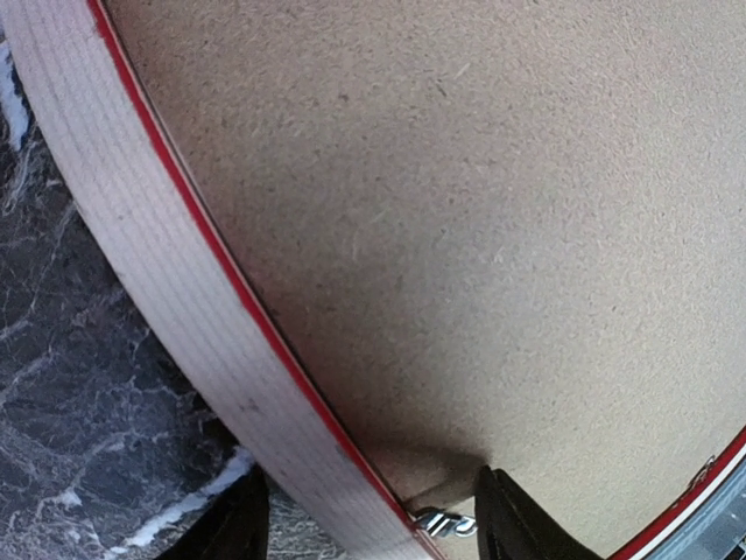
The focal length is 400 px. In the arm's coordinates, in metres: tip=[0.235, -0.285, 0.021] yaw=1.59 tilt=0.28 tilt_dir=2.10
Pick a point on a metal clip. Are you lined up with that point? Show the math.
Metal clip: pixel (441, 524)
Spot straight below the gripper: (372, 493)
Error right in the image ≈ 0.018 m
Error up in the image ≈ -0.014 m
Image right, in the arm's axes = (cos(yaw), sin(yaw)) = (cos(1.59), sin(1.59)) = (-0.019, 1.000)
Image up, in the arm's axes = (-sin(yaw), cos(yaw)) = (-1.000, -0.019)
Move = error right * image right + error up * image up = 0.018 * (-0.019, 1.000) + (-0.014) * (-1.000, -0.019) = (0.014, 0.018) m
Target = tip + move = (0.235, -0.285) + (0.014, 0.018) = (0.249, -0.267) m
Distance to move = sqrt(0.014^2 + 0.018^2) = 0.023 m
Lined up (within 0.02 m)? 0.023 >= 0.02, so no
